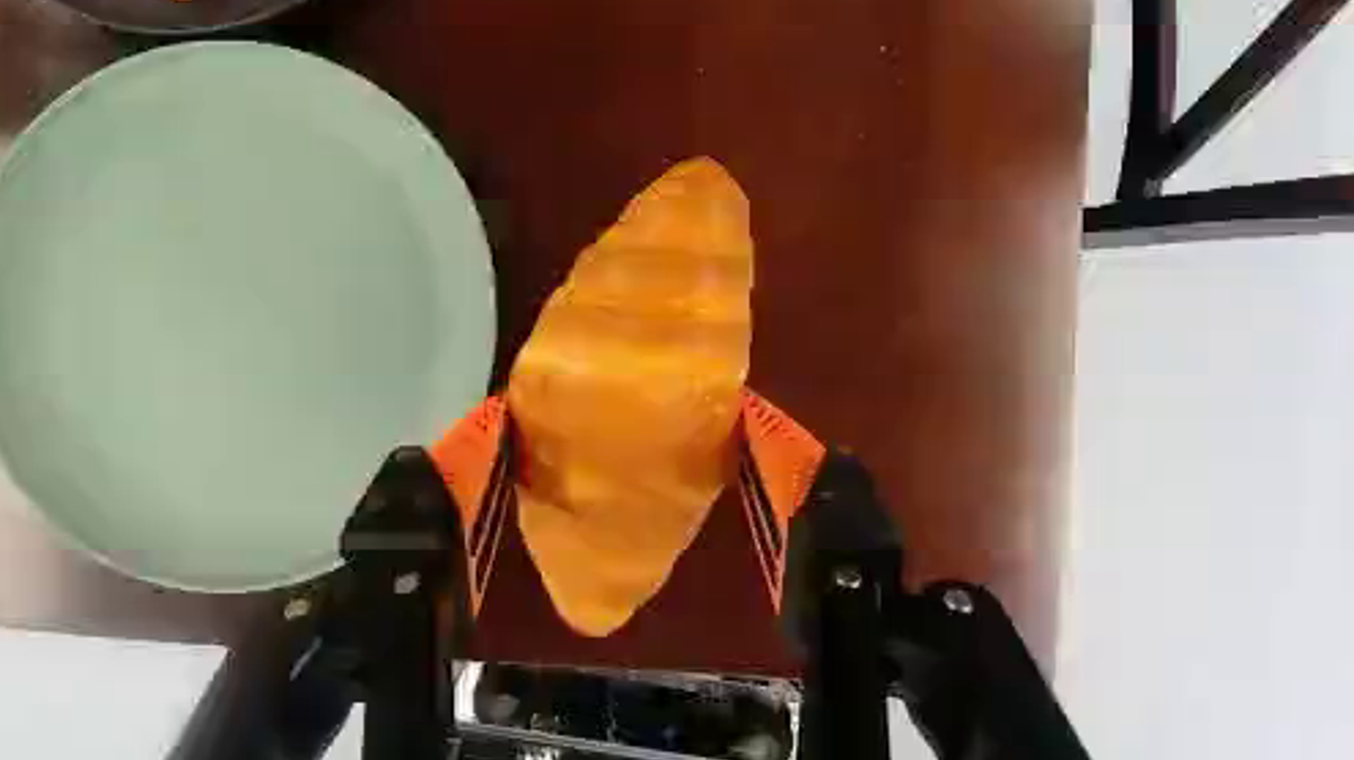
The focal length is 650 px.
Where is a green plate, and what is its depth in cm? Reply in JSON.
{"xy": [228, 299], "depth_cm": 30.4}
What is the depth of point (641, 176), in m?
0.32
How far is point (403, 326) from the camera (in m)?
0.30
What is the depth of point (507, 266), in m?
0.32
